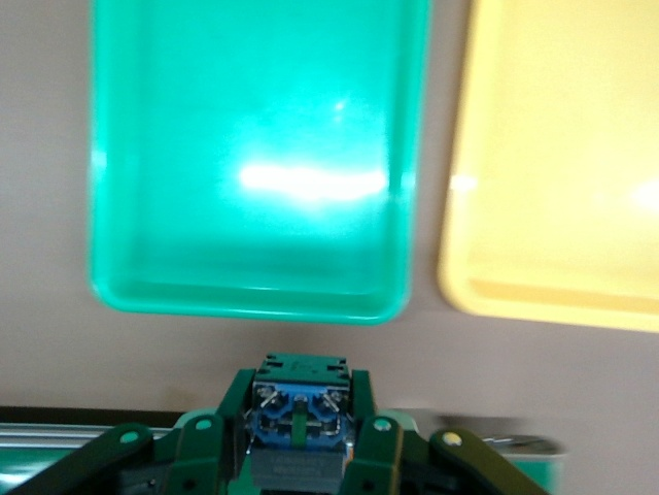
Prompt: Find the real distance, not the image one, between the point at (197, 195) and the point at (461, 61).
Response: 0.247 meters

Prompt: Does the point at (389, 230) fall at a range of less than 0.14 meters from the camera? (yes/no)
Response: No

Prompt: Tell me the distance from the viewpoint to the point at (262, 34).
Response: 0.321 meters

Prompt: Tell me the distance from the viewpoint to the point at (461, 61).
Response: 0.329 meters

